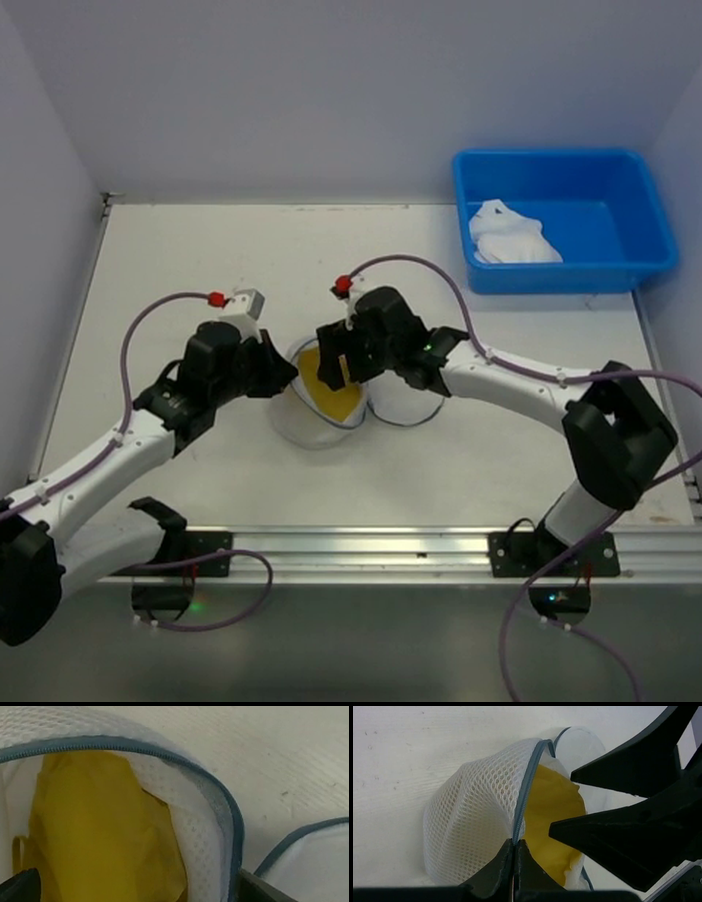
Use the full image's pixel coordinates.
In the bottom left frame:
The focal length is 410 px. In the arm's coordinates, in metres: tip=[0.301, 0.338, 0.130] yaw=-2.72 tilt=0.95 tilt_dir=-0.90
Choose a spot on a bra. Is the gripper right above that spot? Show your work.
Bra: pixel (103, 842)
Going straight down, the gripper lands at: (155, 861)
Gap right in the picture: about -0.023 m
Gap up in the picture: about 0.008 m
Picture right, in the arm's axes = (cos(yaw), sin(yaw)) = (cos(-2.72), sin(-2.72)) = (-0.912, -0.409)
Picture up, in the arm's axes = (-sin(yaw), cos(yaw)) = (0.409, -0.912)
Move = gap right * picture right + gap up * picture up = -0.023 * (-0.912, -0.409) + 0.008 * (0.409, -0.912) = (0.024, 0.002) m
New position = tip + move = (0.301, 0.338) + (0.024, 0.002) = (0.325, 0.340) m
Distance to move = sqrt(0.024^2 + 0.002^2) = 0.024 m
Lined up (within 0.02 m)? 0.024 >= 0.02, so no
